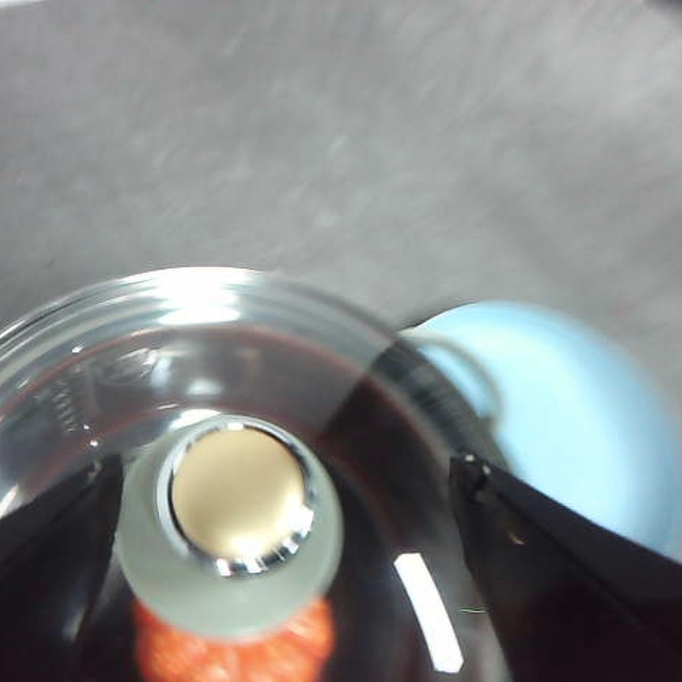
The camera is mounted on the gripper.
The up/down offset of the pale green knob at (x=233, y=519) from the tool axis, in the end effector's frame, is 1.5 inches down.
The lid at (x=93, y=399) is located 6.3 inches from the end effector's fingertips.
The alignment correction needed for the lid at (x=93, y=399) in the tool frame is 3.2 inches left and 1.8 inches down.
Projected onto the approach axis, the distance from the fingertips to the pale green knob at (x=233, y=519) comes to 1.5 inches.
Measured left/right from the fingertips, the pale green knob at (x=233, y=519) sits 0.6 inches left.
